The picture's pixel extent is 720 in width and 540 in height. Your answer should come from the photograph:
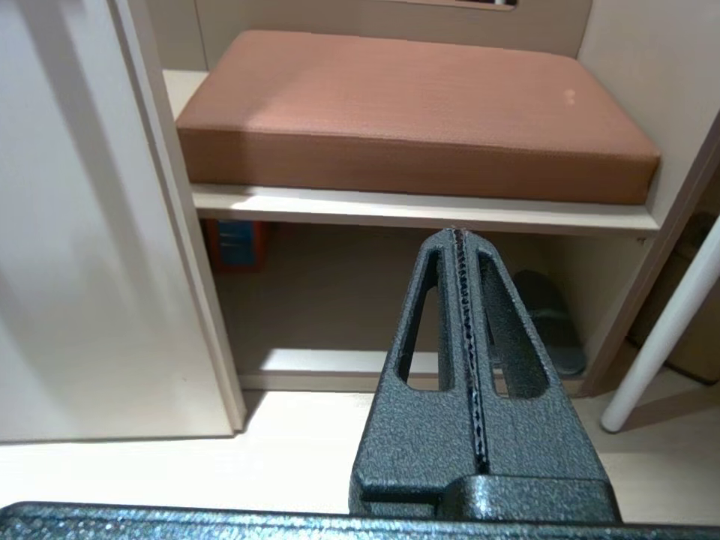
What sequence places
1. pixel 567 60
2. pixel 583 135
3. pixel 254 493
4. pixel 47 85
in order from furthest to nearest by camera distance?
pixel 567 60 > pixel 254 493 > pixel 583 135 > pixel 47 85

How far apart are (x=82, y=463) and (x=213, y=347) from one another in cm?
33.8

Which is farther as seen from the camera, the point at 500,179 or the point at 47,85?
the point at 500,179

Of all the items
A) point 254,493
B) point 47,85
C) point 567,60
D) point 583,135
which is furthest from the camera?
point 567,60

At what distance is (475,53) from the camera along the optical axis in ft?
3.06

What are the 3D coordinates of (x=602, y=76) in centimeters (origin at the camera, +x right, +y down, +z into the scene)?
(45.2, -36.1, 85.9)

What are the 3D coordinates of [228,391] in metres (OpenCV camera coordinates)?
(-0.208, 0.194, 0.800)

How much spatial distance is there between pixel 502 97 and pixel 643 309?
53.4 centimetres

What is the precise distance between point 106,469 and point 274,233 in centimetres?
58.5

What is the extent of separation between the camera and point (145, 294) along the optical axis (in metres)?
0.65

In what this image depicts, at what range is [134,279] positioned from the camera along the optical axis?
63.7 centimetres

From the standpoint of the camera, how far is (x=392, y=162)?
0.67 meters

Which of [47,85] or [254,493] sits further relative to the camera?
[254,493]

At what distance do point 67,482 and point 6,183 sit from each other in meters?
0.52

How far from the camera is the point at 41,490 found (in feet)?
2.66

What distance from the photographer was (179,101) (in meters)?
0.93

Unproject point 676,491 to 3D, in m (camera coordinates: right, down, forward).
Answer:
(0.552, 0.389, 0.789)

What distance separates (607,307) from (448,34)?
62.3cm

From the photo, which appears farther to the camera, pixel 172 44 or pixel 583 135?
pixel 172 44

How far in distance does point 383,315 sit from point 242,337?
0.932 feet

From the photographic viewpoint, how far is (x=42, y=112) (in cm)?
49.8

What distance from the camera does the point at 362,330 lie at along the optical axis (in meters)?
0.99

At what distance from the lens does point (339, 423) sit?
2.969 feet
